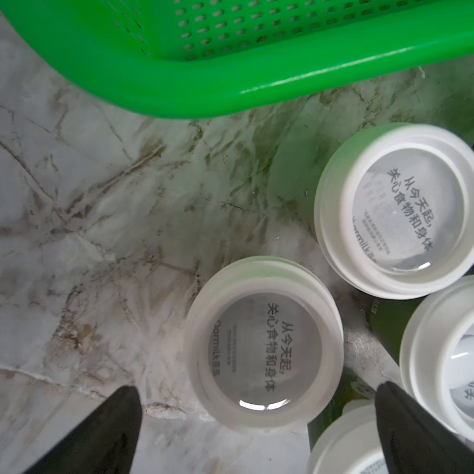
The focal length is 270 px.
Prompt: The green basket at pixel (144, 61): how far above or below the gripper axis, as the wrist camera sees it?
Response: Up 98 mm

Prompt: Distance the end effector must still advance to draw even with the green basket?
Response: 37 mm

Prompt: Tell me whether the green basket is left or right of the end effector.
Response: Left

